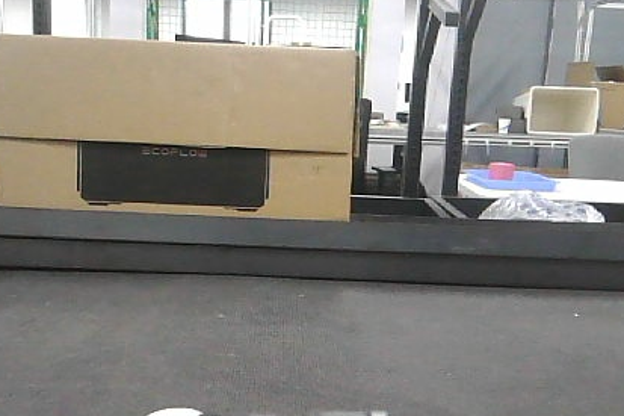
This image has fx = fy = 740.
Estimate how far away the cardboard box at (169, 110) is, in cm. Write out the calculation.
Physical size ≈ 21.1 cm
Edges: (165, 212), (173, 42)
Apparent size = √((173 - 165)² + (212 - 42)²) = 170 px
Distance = focal length × physical size / apparent size = 740 × 21.1 / 170 = 91.8 cm
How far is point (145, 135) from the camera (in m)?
0.925
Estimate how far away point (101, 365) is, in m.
0.644
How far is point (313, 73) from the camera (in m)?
0.918
